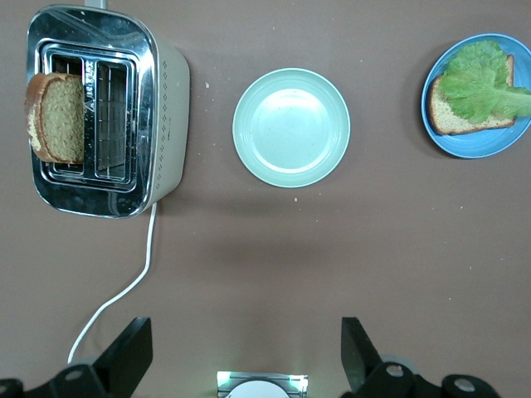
Along the tool axis, the toaster seen at x=172, y=124 sits beyond the tool tip by 12.3 inches.
Laterally, the toaster seen at x=172, y=124 lies away from the gripper tips by 5.1 inches to the left.
Aligning the fingers with the toaster seen at x=172, y=124, as seen in the wrist camera, takes a vertical move of 5.8 inches up.
